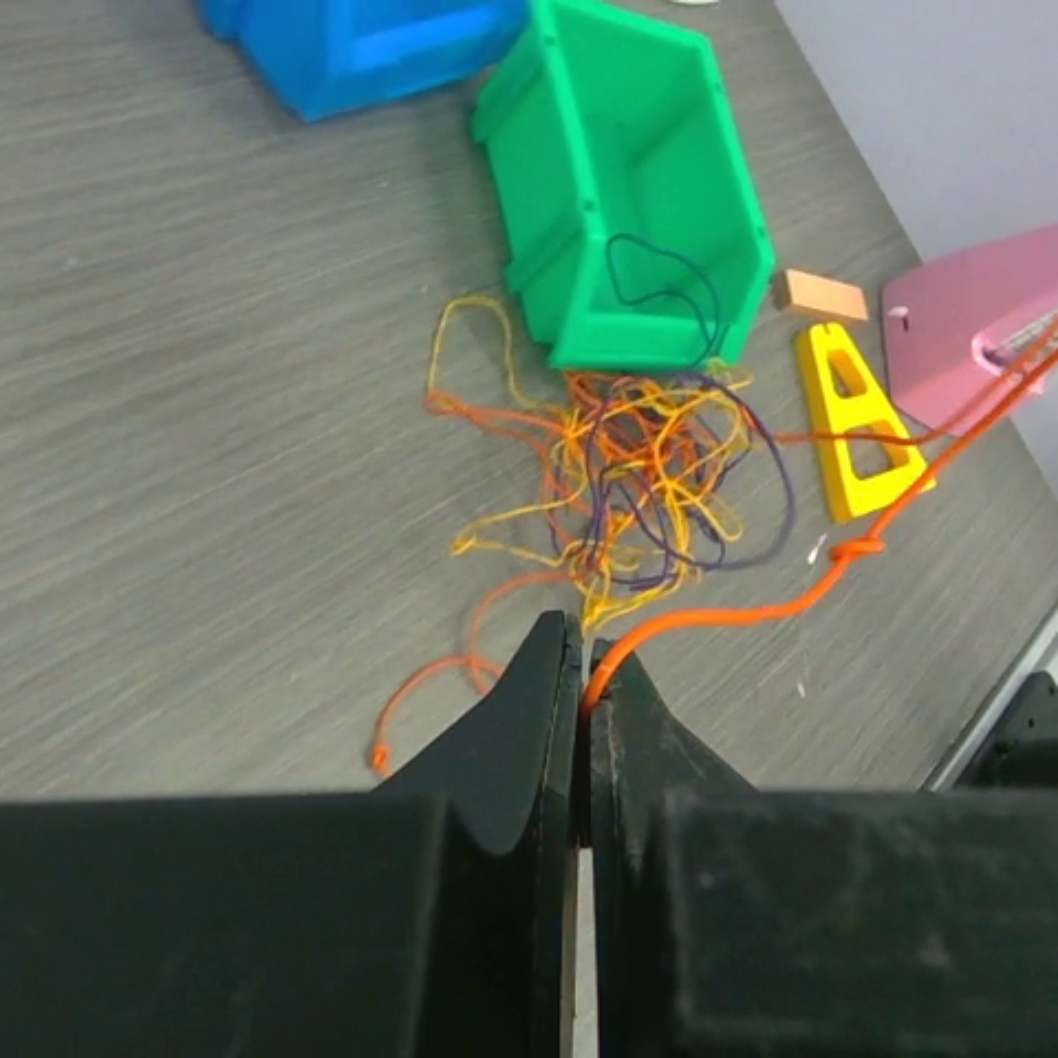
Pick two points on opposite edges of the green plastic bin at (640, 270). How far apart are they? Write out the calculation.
Actual span ≈ 13.2 cm
Opposite edges: (503, 210), (743, 158)
Span in the image = √((743 − 503)² + (210 − 158)²) = 246 px
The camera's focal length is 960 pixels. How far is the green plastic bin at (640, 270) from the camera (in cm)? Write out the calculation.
Depth = focal length × actual span / span in the image = 960 × 13.2 / 246 = 51.5 cm
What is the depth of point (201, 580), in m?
0.367
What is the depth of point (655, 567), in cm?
50.0
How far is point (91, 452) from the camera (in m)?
0.357
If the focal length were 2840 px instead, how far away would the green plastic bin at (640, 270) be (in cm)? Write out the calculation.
Depth = focal length × actual span / span in the image = 2840 × 13.2 / 246 = 152.4 cm
